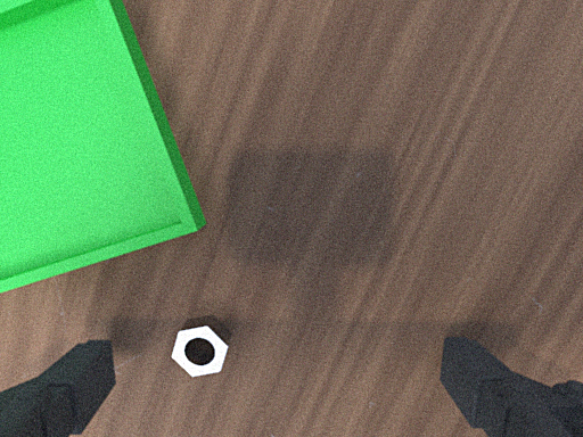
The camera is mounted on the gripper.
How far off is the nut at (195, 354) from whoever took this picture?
119 millimeters.

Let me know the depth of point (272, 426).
127 millimeters.

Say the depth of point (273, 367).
123 millimeters.

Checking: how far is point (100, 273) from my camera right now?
118 millimeters.

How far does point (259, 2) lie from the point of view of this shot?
99 millimeters.

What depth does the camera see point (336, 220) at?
111 millimeters.

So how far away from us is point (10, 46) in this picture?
101 millimeters.

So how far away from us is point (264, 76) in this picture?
103 millimeters.

